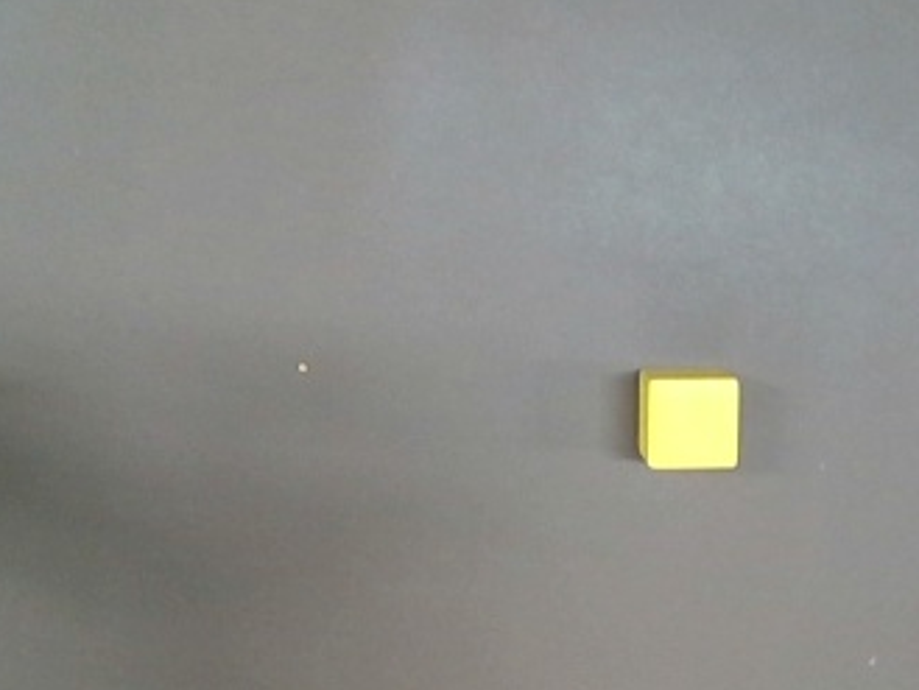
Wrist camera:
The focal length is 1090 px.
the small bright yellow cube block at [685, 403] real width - 5.3 centimetres
